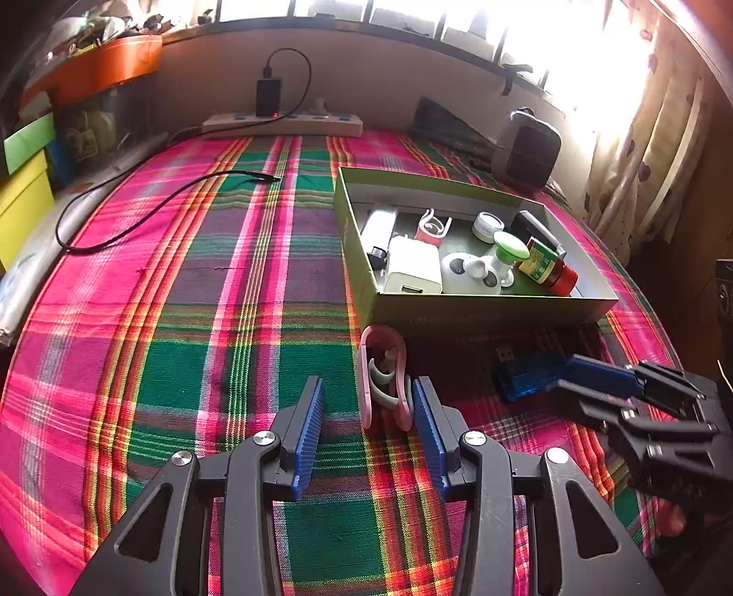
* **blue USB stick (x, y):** (x=527, y=376)
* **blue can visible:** No
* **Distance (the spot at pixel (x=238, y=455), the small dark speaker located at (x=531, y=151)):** 50.6 centimetres
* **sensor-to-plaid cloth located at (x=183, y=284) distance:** 15.0 centimetres
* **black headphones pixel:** Not in the image
